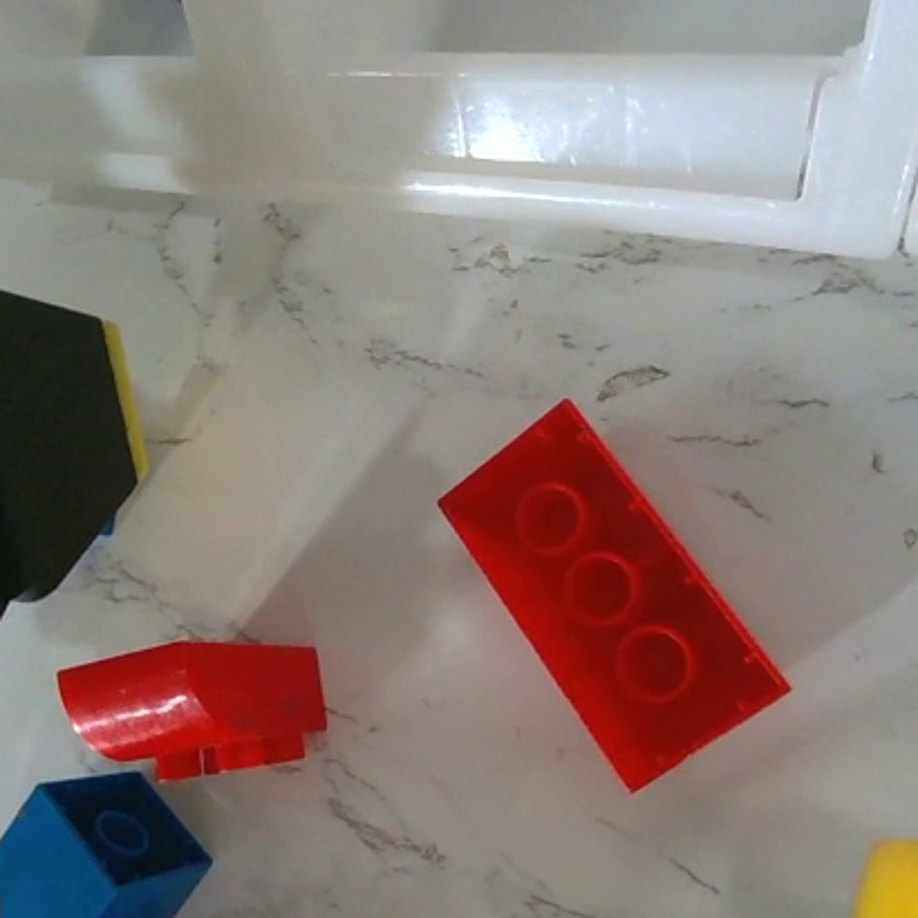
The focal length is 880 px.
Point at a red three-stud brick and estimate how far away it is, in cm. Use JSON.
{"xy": [612, 589], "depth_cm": 15.7}
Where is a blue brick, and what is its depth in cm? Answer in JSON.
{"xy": [92, 881], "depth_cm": 18.1}
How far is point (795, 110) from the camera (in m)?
0.13
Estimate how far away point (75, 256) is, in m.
0.25
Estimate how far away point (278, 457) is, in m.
0.21
